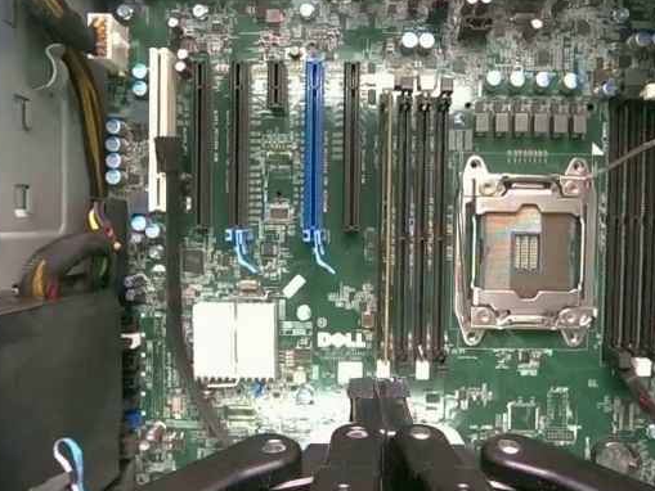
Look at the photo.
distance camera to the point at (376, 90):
27 cm
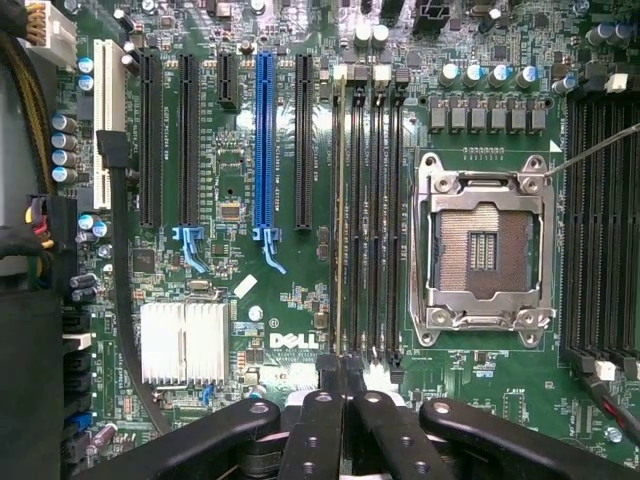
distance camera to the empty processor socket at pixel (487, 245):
21 cm
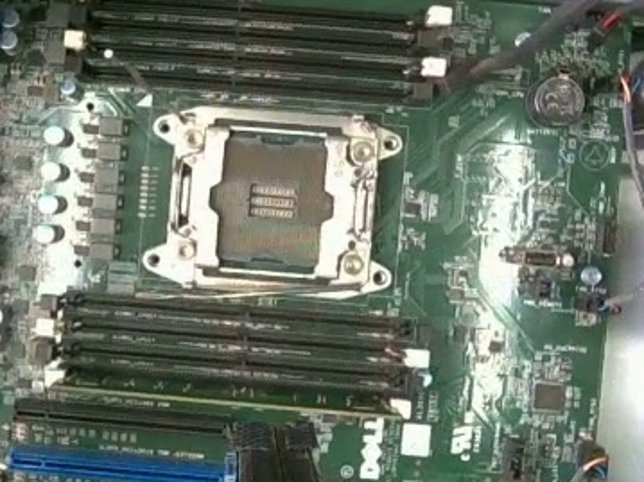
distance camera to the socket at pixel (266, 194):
29 cm
